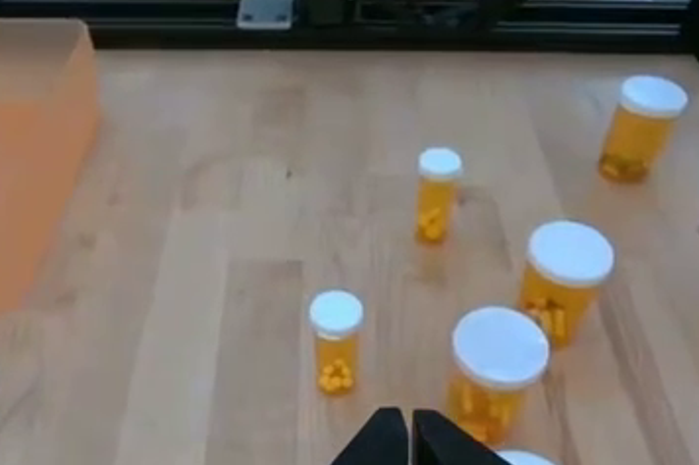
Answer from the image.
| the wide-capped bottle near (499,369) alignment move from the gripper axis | 5.6 cm to the right, 6.0 cm down |
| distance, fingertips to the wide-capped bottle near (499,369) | 18.7 cm |
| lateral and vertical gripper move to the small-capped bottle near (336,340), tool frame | 1.9 cm to the left, 5.7 cm down |
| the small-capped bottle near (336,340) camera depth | 31.5 cm |
